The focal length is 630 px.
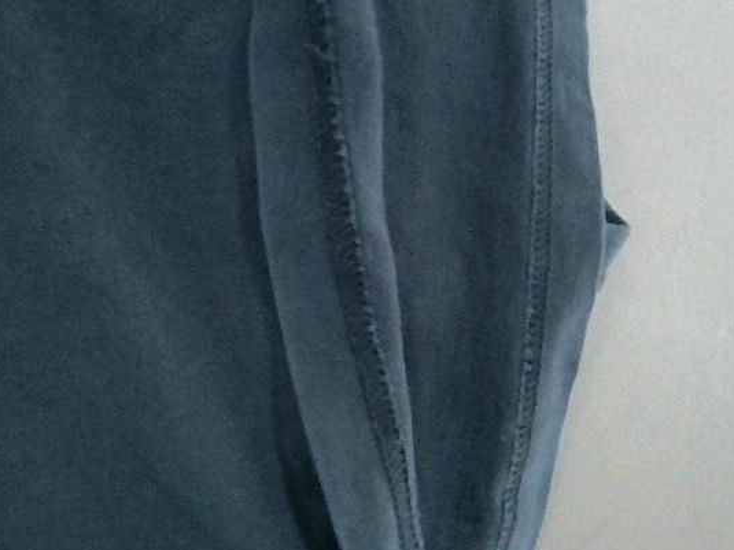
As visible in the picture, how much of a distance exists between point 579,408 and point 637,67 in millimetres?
104

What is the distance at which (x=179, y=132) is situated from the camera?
0.509ft

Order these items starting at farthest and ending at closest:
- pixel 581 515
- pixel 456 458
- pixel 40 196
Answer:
pixel 581 515 → pixel 456 458 → pixel 40 196

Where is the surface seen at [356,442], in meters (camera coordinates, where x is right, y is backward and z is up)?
(-0.003, -0.157, -0.041)

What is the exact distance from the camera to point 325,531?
0.519ft

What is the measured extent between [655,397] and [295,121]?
0.137 metres

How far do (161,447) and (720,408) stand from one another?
172 millimetres

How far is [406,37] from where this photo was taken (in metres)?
0.169

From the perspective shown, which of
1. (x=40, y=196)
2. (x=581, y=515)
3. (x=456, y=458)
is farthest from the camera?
(x=581, y=515)

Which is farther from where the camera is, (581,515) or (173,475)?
(581,515)

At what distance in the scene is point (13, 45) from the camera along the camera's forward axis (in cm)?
14.5

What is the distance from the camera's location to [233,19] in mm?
159

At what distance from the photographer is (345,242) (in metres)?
0.157

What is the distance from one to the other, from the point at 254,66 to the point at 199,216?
40 mm

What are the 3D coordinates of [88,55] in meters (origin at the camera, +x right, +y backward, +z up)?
(-0.066, -0.150, 0.052)

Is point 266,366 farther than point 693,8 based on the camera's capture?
No

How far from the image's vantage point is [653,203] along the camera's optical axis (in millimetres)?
196

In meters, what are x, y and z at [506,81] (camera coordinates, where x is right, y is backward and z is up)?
(0.038, -0.174, 0.053)

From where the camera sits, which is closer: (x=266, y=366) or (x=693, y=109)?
(x=266, y=366)

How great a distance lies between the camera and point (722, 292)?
0.672ft

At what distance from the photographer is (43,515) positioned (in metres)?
0.142

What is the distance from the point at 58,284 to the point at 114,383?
1.02 inches

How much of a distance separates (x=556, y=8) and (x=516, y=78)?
25 mm
